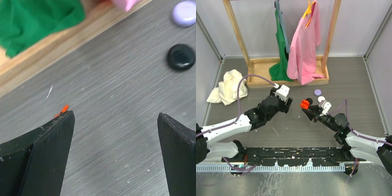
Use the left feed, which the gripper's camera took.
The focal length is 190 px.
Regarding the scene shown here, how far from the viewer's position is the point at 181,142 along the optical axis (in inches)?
3.52

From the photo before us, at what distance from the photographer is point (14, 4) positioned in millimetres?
400

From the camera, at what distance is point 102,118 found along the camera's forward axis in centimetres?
31.4

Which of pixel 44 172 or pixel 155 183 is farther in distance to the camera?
pixel 155 183

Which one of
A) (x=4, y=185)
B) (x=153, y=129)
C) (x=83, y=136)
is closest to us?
(x=4, y=185)

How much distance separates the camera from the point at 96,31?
35.4 centimetres

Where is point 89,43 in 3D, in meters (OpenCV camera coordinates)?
(-0.016, -0.104, 0.363)

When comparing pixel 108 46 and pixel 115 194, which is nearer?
pixel 115 194

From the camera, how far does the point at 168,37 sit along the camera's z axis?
0.333 meters

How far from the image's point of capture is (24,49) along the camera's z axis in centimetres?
35.0

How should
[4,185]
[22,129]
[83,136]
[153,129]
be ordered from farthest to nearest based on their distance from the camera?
[22,129], [83,136], [153,129], [4,185]

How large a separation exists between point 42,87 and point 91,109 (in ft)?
0.337

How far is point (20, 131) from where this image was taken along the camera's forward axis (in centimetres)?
33.8

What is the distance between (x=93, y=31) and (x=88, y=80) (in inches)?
3.69

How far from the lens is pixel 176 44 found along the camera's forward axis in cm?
30.6

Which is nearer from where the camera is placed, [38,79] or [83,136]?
[83,136]

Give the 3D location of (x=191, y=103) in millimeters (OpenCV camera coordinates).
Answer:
(151, 9, 290)

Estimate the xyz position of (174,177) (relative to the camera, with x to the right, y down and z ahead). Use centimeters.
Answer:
(4.3, 4.4, 10.1)

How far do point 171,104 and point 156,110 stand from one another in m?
0.027

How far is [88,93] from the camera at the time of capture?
1.093 feet

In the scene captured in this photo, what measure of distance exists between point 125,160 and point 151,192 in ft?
0.192

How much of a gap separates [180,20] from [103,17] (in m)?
0.139

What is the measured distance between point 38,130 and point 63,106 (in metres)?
0.231
